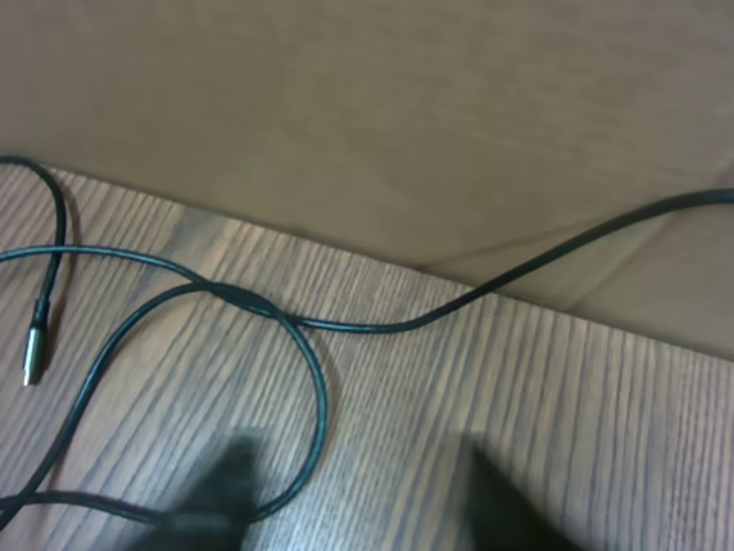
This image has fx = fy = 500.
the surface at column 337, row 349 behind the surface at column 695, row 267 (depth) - 64 mm
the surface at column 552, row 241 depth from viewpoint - 203 mm
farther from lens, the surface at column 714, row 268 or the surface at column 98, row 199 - The surface at column 98, row 199
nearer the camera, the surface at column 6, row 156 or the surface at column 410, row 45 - The surface at column 410, row 45
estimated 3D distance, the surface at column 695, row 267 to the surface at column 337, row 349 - 163 mm
